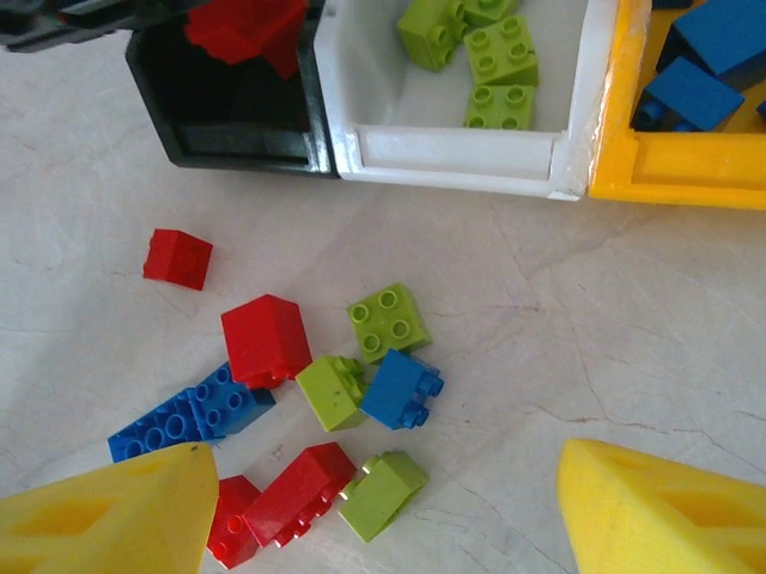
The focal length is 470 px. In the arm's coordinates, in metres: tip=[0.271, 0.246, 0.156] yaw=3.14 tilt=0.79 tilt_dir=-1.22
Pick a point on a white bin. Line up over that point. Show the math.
White bin: at (395, 113)
Spot straight below the gripper: (484, 436)
Gap right in the image ≈ -0.037 m
Gap up in the image ≈ 0.179 m
Image right, in the arm's axes = (cos(yaw), sin(yaw)) = (cos(3.14), sin(3.14)) = (-1.000, 0.002)
Image up, in the arm's axes = (-sin(yaw), cos(yaw)) = (-0.002, -1.000)
Move = gap right × image right + gap up × image up = -0.037 × (-1.000, 0.002) + 0.179 × (-0.002, -1.000) = (0.037, -0.179) m
Target = tip + move = (0.271, 0.246) + (0.037, -0.179) = (0.308, 0.067) m
Distance to move = √(0.037² + (-0.179)²) = 0.183 m
Lined up before moving (within 0.02 m)? 0.183 ≥ 0.02, so no
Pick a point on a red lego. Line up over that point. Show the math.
Red lego: at (302, 493)
Spot straight below the gripper: (484, 436)
Gap right in the image ≈ -0.081 m
Gap up in the image ≈ -0.025 m
Image right, in the arm's axes = (cos(yaw), sin(yaw)) = (cos(3.14), sin(3.14)) = (-1.000, 0.002)
Image up, in the arm's axes = (-sin(yaw), cos(yaw)) = (-0.002, -1.000)
Move = gap right × image right + gap up × image up = -0.081 × (-1.000, 0.002) + (-0.025) × (-0.002, -1.000) = (0.081, 0.025) m
Target = tip + move = (0.271, 0.246) + (0.081, 0.025) = (0.352, 0.271) m
Distance to move = √(0.081² + 0.025²) = 0.085 m
Lined up before moving (within 0.02 m)? 0.085 ≥ 0.02, so no
